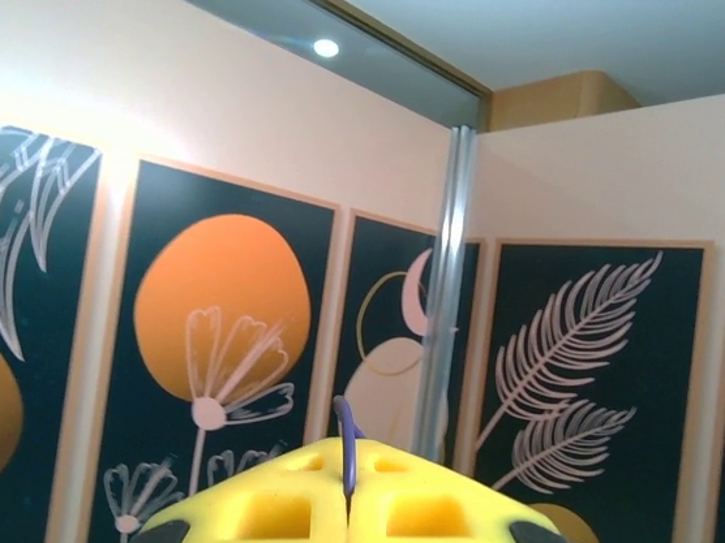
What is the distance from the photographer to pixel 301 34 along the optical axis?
2929mm

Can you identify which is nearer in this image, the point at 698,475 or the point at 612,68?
the point at 698,475

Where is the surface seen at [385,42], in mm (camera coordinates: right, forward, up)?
(126, 2901, 1286)

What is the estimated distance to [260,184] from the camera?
71.6 cm

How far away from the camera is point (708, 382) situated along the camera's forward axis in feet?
2.217

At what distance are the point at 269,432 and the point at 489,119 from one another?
10.225ft

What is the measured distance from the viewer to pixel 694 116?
2.378 ft

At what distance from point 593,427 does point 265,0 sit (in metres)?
2.617

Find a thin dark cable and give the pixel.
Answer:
(344, 430)

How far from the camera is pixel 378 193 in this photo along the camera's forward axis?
2.863 ft

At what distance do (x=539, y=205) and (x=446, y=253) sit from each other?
185mm

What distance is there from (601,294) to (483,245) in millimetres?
230

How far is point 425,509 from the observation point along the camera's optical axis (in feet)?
0.236

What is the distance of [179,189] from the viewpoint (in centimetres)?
63.7

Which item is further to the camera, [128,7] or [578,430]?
[578,430]

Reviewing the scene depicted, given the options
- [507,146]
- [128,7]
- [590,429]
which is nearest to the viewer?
[128,7]

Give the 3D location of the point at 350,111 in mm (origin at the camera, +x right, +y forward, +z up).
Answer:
(-20, 818, 254)

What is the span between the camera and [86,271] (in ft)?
1.869
